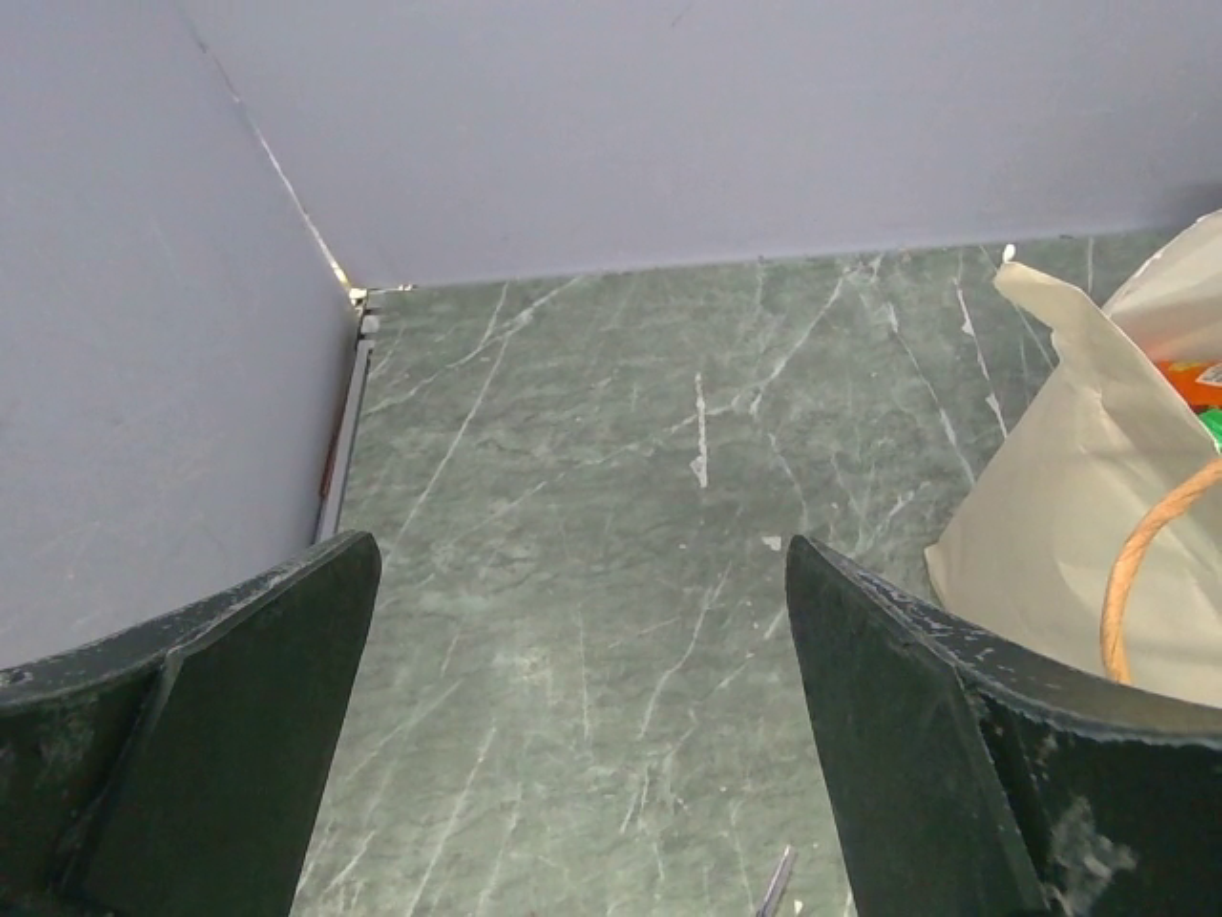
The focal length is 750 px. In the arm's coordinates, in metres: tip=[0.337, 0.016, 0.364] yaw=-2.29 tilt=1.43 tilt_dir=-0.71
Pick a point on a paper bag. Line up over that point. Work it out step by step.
Paper bag: at (1104, 440)
Spot straight below the gripper: (667, 807)
Error right in the image: about 0.161 m
Error up in the image: about 0.081 m
Image right, in the arm's axes = (cos(yaw), sin(yaw)) = (cos(-2.29), sin(-2.29)) = (-0.659, -0.752)
Image up, in the arm's axes = (-sin(yaw), cos(yaw)) = (0.752, -0.659)
Move = error right * image right + error up * image up = 0.161 * (-0.659, -0.752) + 0.081 * (0.752, -0.659) = (-0.045, -0.174) m
Goal = tip + move = (0.337, 0.016) + (-0.045, -0.174) = (0.292, -0.158) m
Length of the move = sqrt((-0.045)^2 + (-0.174)^2) = 0.180 m
Already lined up (within 0.02 m)? 0.180 >= 0.02, so no
